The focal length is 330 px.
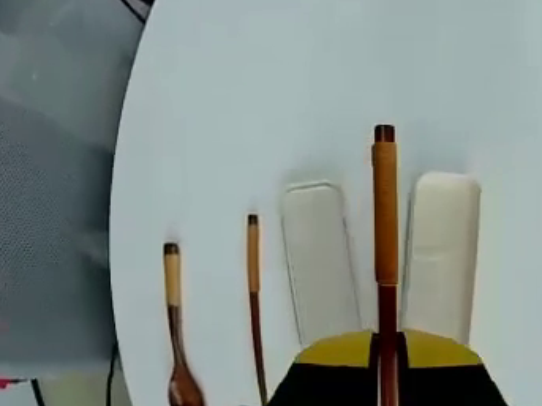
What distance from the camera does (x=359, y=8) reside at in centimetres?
28.4

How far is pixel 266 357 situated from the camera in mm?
266

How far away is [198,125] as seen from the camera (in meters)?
0.316

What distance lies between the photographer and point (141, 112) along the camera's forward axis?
0.345m

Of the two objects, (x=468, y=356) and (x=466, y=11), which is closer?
(x=468, y=356)

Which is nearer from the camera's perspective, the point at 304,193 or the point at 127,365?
the point at 304,193

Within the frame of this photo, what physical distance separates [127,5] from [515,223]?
0.507 m

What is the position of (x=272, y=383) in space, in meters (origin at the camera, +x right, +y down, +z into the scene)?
(-0.009, 0.155, 0.262)

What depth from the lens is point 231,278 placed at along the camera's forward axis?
28.4 cm

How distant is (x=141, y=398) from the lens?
30.5 centimetres

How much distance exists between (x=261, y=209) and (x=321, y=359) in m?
0.200

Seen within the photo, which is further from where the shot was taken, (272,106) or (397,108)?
(272,106)

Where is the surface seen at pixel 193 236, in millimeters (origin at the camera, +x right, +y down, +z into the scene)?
(-72, 30, 301)

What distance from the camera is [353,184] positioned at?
0.262 meters

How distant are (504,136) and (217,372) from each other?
332 millimetres

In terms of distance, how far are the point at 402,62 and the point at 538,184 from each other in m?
0.164

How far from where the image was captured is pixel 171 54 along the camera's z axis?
13.64 inches

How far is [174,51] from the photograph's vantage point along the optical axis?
346mm

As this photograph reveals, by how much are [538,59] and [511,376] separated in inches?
11.92

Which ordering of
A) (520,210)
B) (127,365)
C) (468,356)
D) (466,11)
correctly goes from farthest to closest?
(127,365), (466,11), (520,210), (468,356)

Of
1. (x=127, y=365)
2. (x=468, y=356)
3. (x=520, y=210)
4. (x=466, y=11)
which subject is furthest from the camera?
(x=127, y=365)

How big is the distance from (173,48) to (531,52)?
0.386 metres

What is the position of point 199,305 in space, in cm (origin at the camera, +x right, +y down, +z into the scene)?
(-6.9, 9.1, 29.1)
